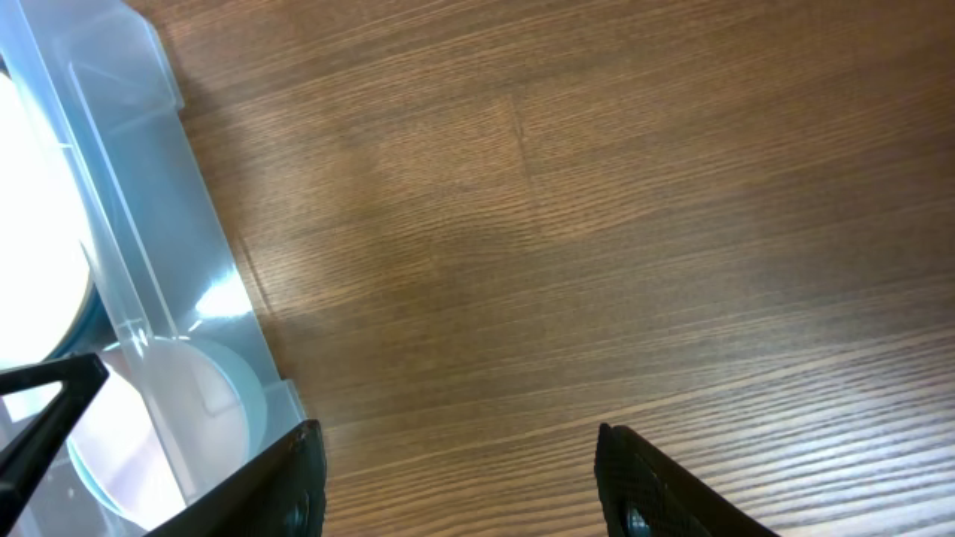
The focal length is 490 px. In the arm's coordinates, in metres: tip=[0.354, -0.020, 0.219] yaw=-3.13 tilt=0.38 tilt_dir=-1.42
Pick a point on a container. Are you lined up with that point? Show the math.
Container: at (81, 46)
Going straight down, the gripper lands at: (492, 301)
Gap right in the picture ≈ -0.210 m
Gap up in the picture ≈ 0.137 m
Picture right, in the arm's axes = (cos(yaw), sin(yaw)) = (cos(-3.13), sin(-3.13)) = (-1.000, -0.012)
Picture up, in the arm's axes = (-sin(yaw), cos(yaw)) = (0.012, -1.000)
Move = gap right * picture right + gap up * picture up = -0.210 * (-1.000, -0.012) + 0.137 * (0.012, -1.000) = (0.212, -0.134) m
New position = tip + move = (0.354, -0.020) + (0.212, -0.134) = (0.566, -0.154) m
Length of the move = sqrt(0.212^2 + (-0.134)^2) = 0.251 m
Lined up (within 0.02 m)? 0.251 >= 0.02, so no
